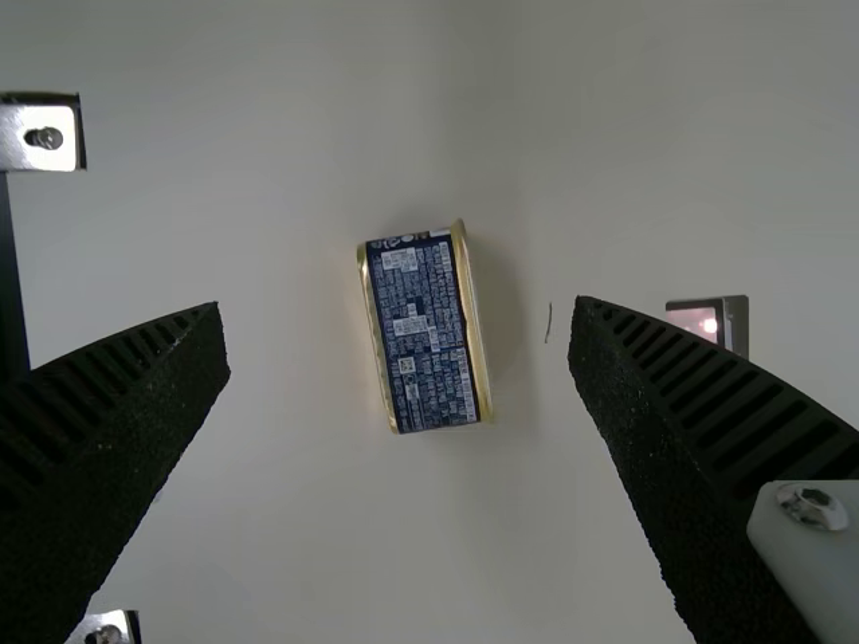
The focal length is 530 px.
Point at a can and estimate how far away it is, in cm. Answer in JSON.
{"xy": [416, 275], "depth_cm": 23.6}
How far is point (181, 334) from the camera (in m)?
0.103
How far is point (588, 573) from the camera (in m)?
0.312
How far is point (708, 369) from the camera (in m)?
0.088
